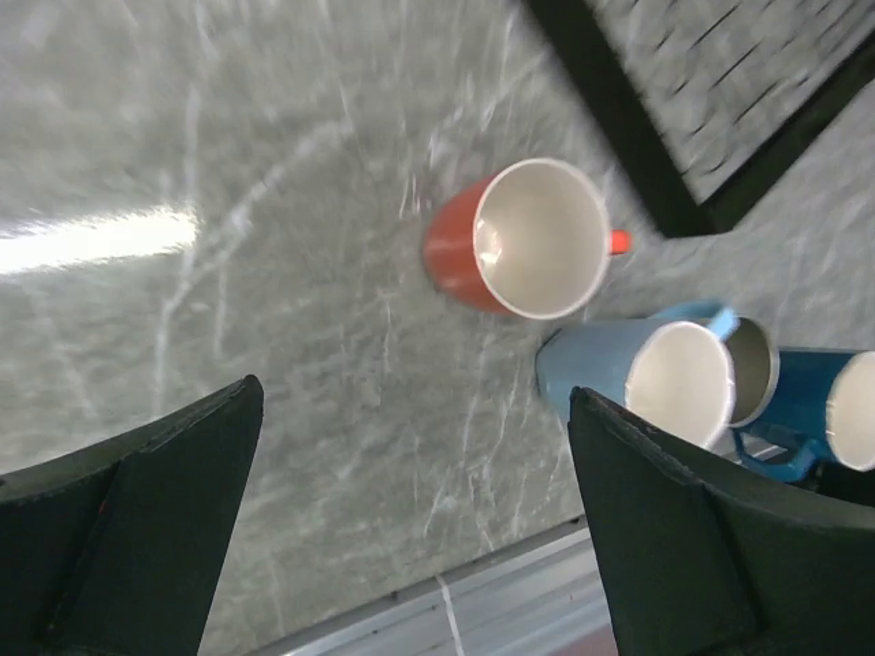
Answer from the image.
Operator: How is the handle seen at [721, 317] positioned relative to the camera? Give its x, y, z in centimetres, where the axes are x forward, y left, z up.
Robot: (32.8, -17.6, 0.8)
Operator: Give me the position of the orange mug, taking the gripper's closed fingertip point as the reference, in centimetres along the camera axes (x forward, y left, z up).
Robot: (20.3, -6.4, 7.6)
